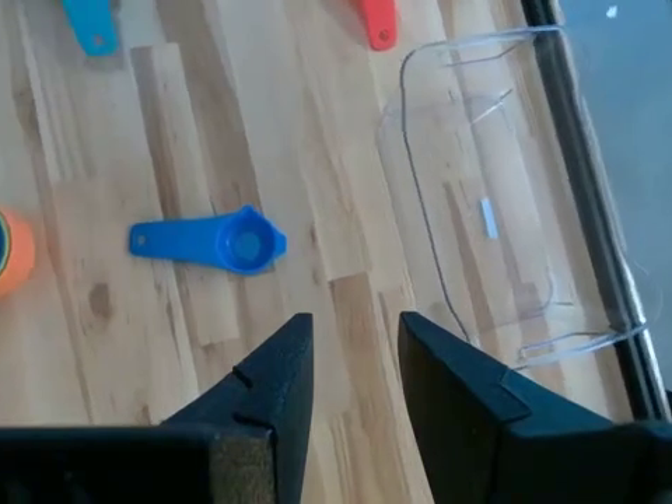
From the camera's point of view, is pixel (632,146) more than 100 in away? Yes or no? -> No
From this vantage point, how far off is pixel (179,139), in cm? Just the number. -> 40.9
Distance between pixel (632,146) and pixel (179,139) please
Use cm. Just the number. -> 163.5
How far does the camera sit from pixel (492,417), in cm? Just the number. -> 6.1
